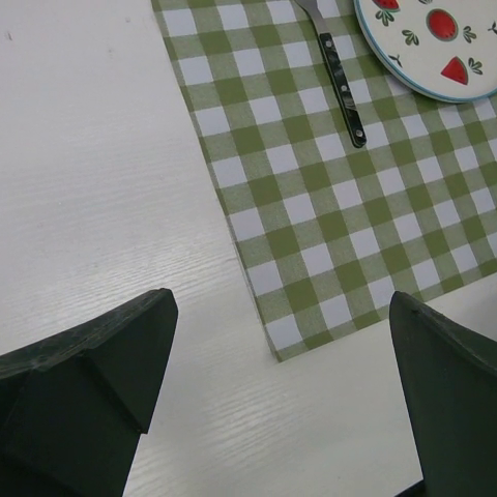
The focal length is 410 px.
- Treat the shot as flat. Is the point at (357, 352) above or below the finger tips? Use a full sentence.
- The point at (357, 352) appears below the finger tips in the shot.
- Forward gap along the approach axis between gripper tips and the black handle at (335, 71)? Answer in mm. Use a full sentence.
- The remaining forward travel before the fingers are even with the black handle at (335, 71) is 297mm.
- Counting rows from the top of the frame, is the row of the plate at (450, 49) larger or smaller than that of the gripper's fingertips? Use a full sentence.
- The row number is smaller for the plate at (450, 49).
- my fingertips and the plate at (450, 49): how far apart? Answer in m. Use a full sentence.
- Measured from the fingertips, the plate at (450, 49) is 0.415m away.
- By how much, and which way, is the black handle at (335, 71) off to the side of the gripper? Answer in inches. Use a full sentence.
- Measured sideways from the fingers, the position of the black handle at (335, 71) is 1.6in to the right.
